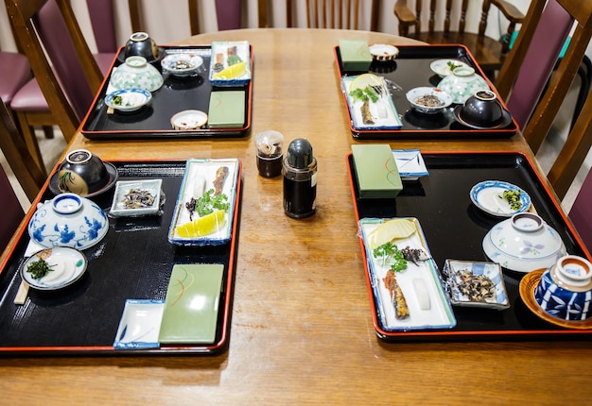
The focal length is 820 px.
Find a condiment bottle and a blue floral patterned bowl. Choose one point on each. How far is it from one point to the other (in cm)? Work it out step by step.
Condiment bottle: pixel (300, 179), depth ≈ 128.4 cm
Blue floral patterned bowl: pixel (524, 244), depth ≈ 123.1 cm
Offset across the image ≈ 35.0 cm
Depth offset = 128.4 - 123.1 = 5.3 cm
Straight-line distance = sqrt(offset across the image^2 + depth offset^2) = sqrt(35.0^2 + 5.3^2) = 35.4 cm
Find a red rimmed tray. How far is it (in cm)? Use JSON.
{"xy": [421, 76], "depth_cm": 174.4}
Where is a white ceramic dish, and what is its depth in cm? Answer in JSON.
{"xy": [408, 285], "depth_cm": 119.4}
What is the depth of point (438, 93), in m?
1.615
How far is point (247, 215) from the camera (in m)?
1.343
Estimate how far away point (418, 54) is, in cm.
184.2
